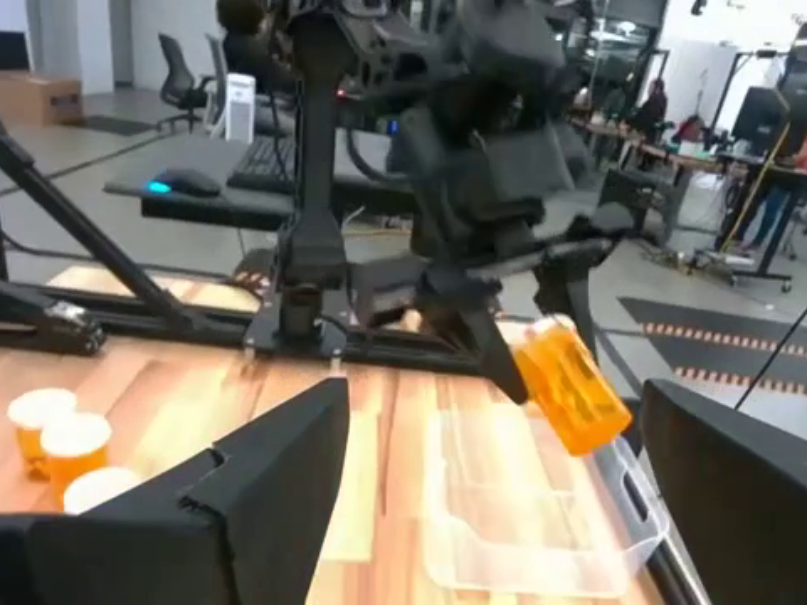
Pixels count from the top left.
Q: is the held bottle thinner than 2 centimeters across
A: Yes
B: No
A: B
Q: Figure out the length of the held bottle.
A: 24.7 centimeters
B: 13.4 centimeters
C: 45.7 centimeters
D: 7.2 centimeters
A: D
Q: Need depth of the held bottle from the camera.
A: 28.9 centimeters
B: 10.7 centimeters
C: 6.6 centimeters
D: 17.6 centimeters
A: A
